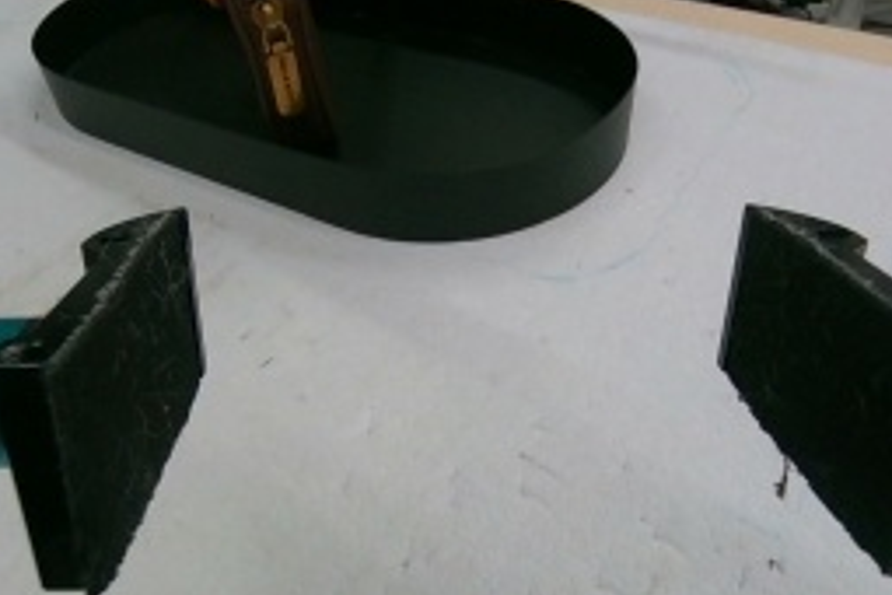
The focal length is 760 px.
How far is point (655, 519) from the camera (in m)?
0.186
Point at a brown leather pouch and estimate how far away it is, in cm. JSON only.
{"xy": [271, 15], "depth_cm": 25.4}
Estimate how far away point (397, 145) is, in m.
0.318
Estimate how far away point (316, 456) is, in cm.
20.8
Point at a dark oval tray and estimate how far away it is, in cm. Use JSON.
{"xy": [480, 71], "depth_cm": 35.9}
